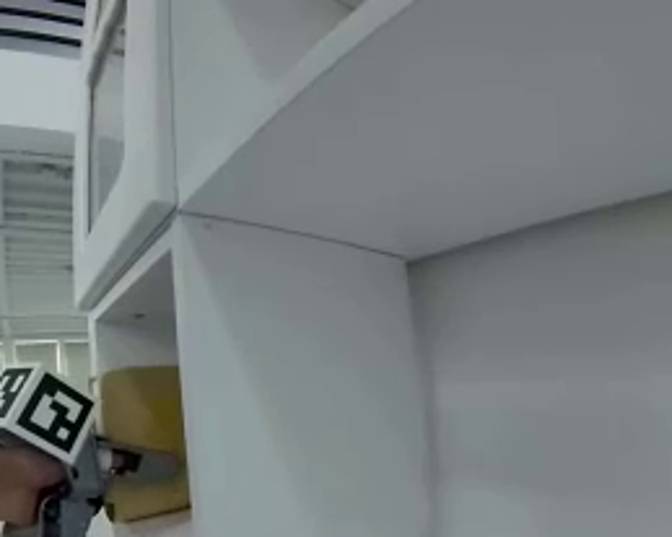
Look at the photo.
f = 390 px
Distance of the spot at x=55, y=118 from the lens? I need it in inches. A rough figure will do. 59 in
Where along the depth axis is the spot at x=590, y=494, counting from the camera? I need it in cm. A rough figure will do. 25 cm
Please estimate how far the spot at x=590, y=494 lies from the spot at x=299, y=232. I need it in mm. 294 mm
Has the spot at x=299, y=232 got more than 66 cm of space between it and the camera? no
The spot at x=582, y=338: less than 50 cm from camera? yes
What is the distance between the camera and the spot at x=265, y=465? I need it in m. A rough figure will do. 0.22 m
